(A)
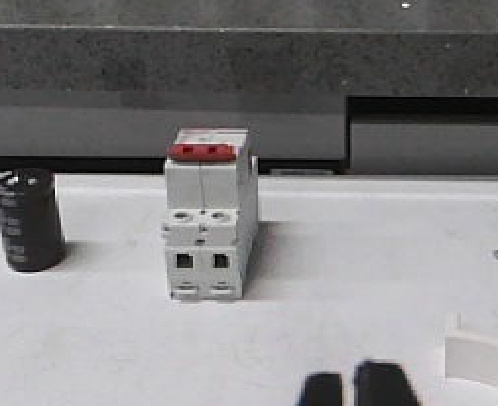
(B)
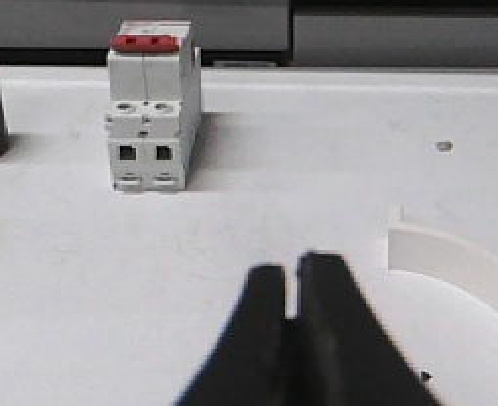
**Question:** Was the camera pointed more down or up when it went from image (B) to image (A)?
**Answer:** up

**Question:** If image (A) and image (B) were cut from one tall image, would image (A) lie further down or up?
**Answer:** up

